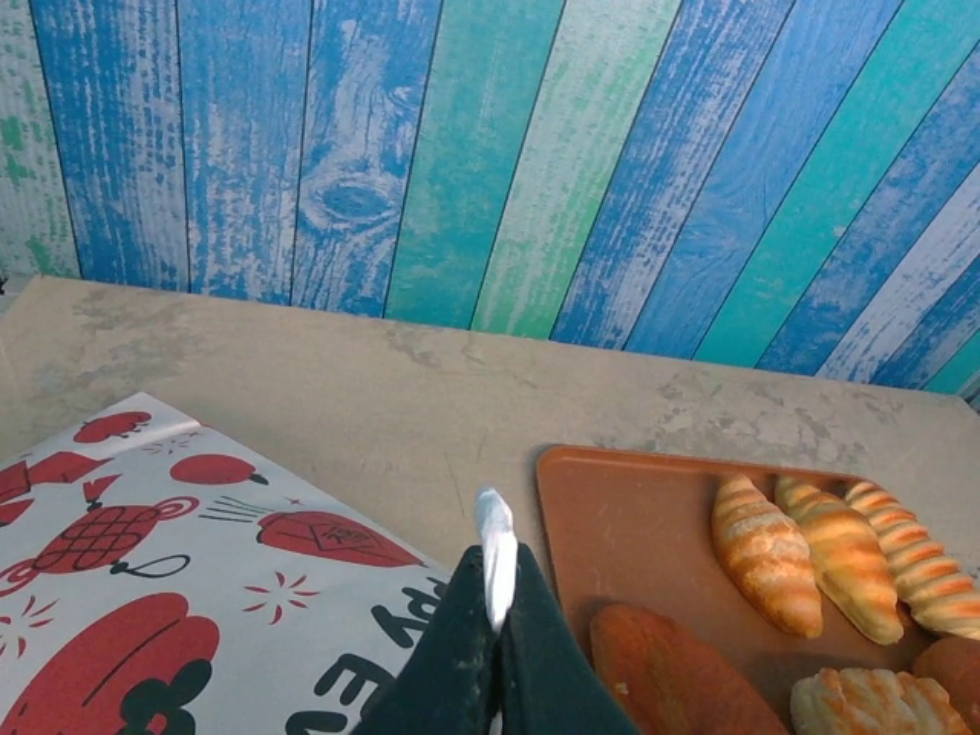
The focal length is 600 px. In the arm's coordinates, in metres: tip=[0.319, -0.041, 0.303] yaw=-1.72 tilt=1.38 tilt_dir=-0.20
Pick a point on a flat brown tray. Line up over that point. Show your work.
Flat brown tray: at (614, 515)
Spot straight below the gripper: below the image
Gap right in the image ≈ 0.175 m
Gap up in the image ≈ 0.259 m
Image right, in the arm's axes = (cos(yaw), sin(yaw)) = (cos(-1.72), sin(-1.72)) = (-0.149, -0.989)
Image up, in the arm's axes = (-sin(yaw), cos(yaw)) = (0.989, -0.149)
Move = gap right × image right + gap up × image up = 0.175 × (-0.149, -0.989) + 0.259 × (0.989, -0.149) = (0.230, -0.212) m
Goal = tip + move = (0.319, -0.041) + (0.230, -0.212) = (0.549, -0.253) m
Distance to move = √(0.230² + (-0.212)²) = 0.313 m
Already lined up (within 0.02 m)? 0.313 ≥ 0.02, so no
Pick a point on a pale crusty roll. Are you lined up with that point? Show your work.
Pale crusty roll: at (865, 705)
Spot straight below the gripper: below the image
Gap right in the image ≈ 0.305 m
Gap up in the image ≈ 0.108 m
Image right, in the arm's axes = (cos(yaw), sin(yaw)) = (cos(-1.72), sin(-1.72)) = (-0.149, -0.989)
Image up, in the arm's axes = (-sin(yaw), cos(yaw)) = (0.989, -0.149)
Move = gap right × image right + gap up × image up = 0.305 × (-0.149, -0.989) + 0.108 × (0.989, -0.149) = (0.061, -0.318) m
Goal = tip + move = (0.319, -0.041) + (0.061, -0.318) = (0.380, -0.359) m
Distance to move = √(0.061² + (-0.318)²) = 0.324 m
Lined up (within 0.02 m)? 0.324 ≥ 0.02, so no
